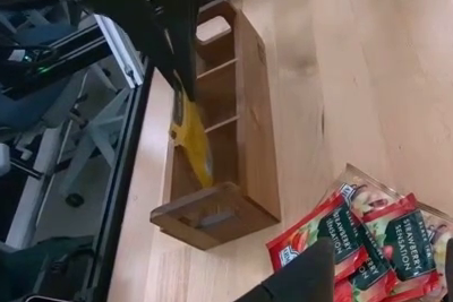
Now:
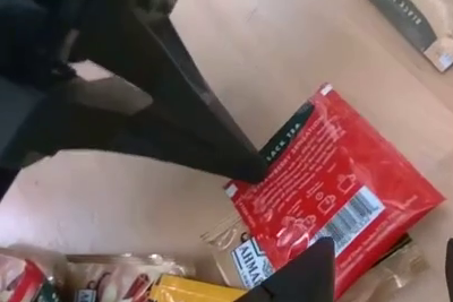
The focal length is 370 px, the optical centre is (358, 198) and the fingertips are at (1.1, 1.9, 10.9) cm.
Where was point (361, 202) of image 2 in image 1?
out of view
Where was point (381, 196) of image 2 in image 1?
out of view
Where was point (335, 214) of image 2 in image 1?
out of view
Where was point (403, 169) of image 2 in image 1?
out of view
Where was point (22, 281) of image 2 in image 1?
[388, 204]
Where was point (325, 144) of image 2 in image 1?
out of view
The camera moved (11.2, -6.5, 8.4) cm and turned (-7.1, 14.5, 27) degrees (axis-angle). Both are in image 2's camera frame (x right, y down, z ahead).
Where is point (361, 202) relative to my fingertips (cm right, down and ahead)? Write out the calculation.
Match in image 1: out of view, so can't triangulate
Depth by eye ≈ 13.5 cm
Right of the camera = (x - centre x) × depth / focal length = (361 - 358) × 13.5 / 370 = 0.1 cm
Down from the camera = (y - centre y) × depth / focal length = (202 - 198) × 13.5 / 370 = 0.1 cm
From the fingertips = (right, down, depth) - fingertips = (0.1, 0.1, 13.5) - (1.1, 1.9, 10.9) = (-1.0, -1.8, 2.6) cm
Would the fingertips close on that exact spot? no
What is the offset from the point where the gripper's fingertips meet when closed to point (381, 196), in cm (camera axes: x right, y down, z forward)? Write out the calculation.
Match in image 1: out of view, so can't triangulate
Depth by eye ≈ 13.3 cm
Right of the camera = (x - centre x) × depth / focal length = (381 - 358) × 13.3 / 370 = 0.8 cm
Down from the camera = (y - centre y) × depth / focal length = (196 - 198) × 13.3 / 370 = -0.1 cm
From the fingertips = (right, down, depth) - fingertips = (0.8, -0.1, 13.3) - (1.1, 1.9, 10.9) = (-0.3, -2.0, 2.4) cm
Would the fingertips close on that exact spot? no
